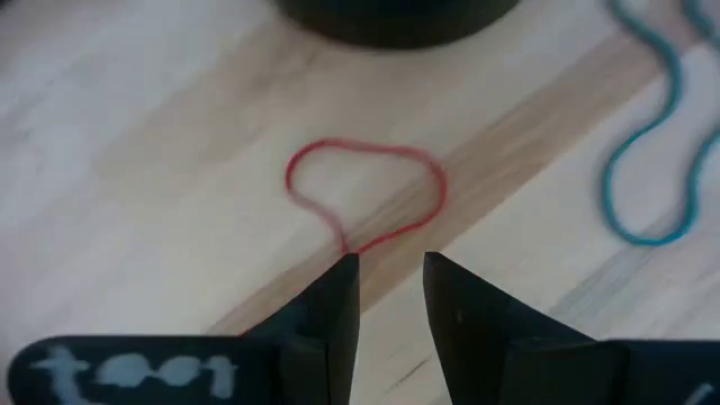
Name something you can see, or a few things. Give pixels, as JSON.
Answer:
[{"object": "blue band", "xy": [664, 146]}, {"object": "thin red band", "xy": [366, 191]}]

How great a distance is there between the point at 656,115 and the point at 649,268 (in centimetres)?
6.4

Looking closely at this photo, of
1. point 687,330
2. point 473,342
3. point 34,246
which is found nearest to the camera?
point 473,342

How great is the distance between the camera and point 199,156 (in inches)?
6.36

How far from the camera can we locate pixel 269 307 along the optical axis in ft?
0.494

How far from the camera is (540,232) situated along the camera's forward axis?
0.147 metres

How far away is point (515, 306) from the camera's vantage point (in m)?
0.071

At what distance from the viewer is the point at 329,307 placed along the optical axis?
0.232 feet

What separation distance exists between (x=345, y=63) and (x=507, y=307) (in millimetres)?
129

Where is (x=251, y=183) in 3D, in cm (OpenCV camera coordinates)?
(-4.8, -1.0, 15.8)

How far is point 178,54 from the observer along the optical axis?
0.169 metres

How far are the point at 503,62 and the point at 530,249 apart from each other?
0.266 feet

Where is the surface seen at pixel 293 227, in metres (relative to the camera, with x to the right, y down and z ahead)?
(-0.029, 0.009, 0.154)

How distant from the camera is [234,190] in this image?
0.519 ft

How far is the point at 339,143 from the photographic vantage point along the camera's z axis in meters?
0.158

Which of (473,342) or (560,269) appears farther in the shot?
(560,269)

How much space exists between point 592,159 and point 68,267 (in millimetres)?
230
